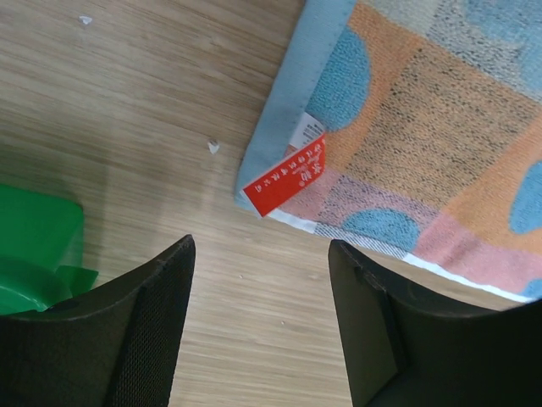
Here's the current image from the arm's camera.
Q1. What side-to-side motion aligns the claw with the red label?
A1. right by 1.6 cm

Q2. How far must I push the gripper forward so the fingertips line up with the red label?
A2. 2.1 cm

